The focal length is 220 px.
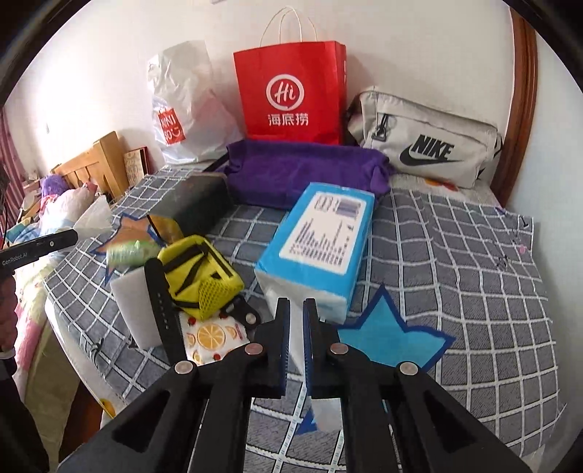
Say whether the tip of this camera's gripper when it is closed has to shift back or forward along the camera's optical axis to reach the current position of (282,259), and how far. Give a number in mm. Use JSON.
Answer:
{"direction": "forward", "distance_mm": 75}

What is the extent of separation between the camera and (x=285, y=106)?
0.42 metres

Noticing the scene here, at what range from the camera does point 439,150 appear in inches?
14.16

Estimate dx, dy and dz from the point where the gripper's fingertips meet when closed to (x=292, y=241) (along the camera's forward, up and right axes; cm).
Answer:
(8.9, 4.2, -0.5)

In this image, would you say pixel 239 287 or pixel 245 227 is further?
pixel 245 227

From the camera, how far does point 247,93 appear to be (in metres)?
0.42

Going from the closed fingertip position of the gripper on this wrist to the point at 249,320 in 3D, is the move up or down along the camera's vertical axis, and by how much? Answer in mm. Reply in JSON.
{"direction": "down", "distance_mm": 35}

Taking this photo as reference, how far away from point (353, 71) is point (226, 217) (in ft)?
1.52

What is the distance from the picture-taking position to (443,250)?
26.7cm

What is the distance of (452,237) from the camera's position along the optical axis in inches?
11.41

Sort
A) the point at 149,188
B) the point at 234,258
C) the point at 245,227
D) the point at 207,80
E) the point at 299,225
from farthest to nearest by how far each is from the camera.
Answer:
the point at 149,188 > the point at 207,80 > the point at 245,227 > the point at 234,258 > the point at 299,225

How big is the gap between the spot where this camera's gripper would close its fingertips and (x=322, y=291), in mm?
58

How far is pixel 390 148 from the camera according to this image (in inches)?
15.93

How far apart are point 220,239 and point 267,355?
0.859 ft

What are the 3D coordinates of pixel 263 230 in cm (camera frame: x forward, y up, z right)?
(32.0, 2.5, -4.6)

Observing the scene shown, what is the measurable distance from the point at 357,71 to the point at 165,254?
564 mm

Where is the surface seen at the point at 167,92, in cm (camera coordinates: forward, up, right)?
(35.8, 35.4, -29.5)

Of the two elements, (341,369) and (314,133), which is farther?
(314,133)

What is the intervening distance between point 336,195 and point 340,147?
0.24 meters

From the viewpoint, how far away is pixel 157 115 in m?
0.42

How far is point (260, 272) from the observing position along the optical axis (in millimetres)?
202

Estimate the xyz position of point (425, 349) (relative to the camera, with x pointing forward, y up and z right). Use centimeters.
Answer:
(17.5, -9.9, 12.5)

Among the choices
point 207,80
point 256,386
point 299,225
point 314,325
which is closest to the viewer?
point 256,386

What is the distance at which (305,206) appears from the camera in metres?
0.26

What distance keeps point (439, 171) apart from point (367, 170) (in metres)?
0.17

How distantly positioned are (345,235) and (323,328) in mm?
143

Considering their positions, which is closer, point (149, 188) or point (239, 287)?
point (239, 287)
